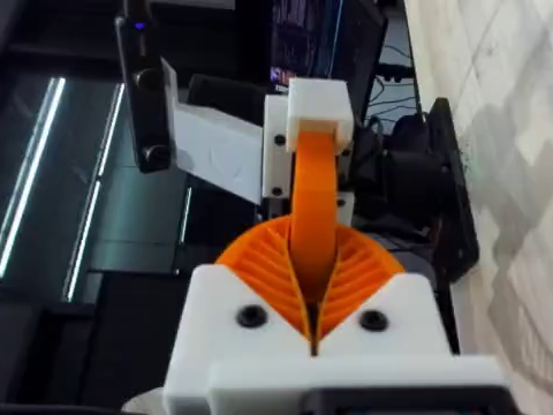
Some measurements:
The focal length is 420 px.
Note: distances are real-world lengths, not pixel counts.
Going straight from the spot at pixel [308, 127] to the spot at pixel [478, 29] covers 32 centimetres.
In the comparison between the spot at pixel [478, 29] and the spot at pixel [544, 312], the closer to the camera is the spot at pixel [544, 312].
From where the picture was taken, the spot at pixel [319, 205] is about 15 centimetres away.
